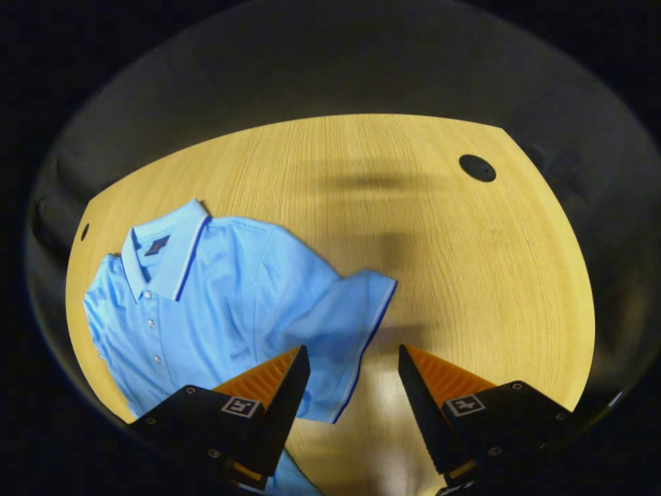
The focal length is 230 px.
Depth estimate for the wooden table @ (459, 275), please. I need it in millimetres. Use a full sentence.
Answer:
From the lens, the wooden table @ (459, 275) is about 165 mm away.
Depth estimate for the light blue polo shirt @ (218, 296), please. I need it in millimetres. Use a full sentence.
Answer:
From the lens, the light blue polo shirt @ (218, 296) is about 175 mm away.
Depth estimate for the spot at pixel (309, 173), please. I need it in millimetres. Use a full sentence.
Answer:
From the lens, the spot at pixel (309, 173) is about 233 mm away.
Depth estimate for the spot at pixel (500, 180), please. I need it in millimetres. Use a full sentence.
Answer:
From the lens, the spot at pixel (500, 180) is about 206 mm away.
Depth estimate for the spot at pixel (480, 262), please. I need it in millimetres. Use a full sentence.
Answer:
From the lens, the spot at pixel (480, 262) is about 168 mm away.
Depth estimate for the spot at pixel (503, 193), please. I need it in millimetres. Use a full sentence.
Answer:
From the lens, the spot at pixel (503, 193) is about 197 mm away.
